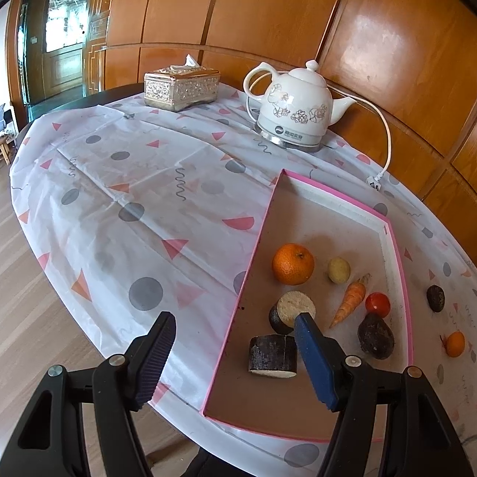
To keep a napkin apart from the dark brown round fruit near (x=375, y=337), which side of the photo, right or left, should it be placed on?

left

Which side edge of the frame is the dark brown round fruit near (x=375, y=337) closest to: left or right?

right

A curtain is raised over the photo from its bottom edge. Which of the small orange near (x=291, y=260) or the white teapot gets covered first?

the small orange

